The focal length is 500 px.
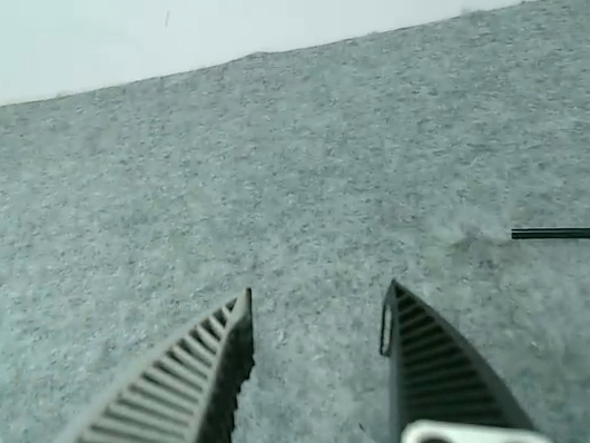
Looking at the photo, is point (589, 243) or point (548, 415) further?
point (589, 243)

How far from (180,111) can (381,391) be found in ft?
0.958

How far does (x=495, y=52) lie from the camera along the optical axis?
37.6 centimetres

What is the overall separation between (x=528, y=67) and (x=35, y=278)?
36.2 cm

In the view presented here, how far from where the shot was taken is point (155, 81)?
0.468 metres

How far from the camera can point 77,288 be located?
12.03 inches

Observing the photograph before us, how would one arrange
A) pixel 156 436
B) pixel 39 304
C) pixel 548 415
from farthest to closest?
pixel 39 304
pixel 548 415
pixel 156 436

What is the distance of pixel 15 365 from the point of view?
27.7cm

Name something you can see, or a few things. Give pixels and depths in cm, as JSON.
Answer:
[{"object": "white wall", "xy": [171, 2], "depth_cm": 42.5}]

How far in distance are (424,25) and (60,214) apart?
33.0 cm

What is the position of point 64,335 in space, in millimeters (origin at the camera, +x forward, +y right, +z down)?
(283, -128, 63)

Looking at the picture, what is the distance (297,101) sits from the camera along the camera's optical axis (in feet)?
1.284

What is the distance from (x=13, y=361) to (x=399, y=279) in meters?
0.213

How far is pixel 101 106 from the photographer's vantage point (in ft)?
1.498

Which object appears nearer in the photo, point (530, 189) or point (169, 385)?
point (169, 385)

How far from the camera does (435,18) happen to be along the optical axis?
42.8 centimetres

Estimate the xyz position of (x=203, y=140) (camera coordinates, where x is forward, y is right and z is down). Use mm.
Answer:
(384, -70, -62)

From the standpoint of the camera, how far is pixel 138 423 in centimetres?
8.3
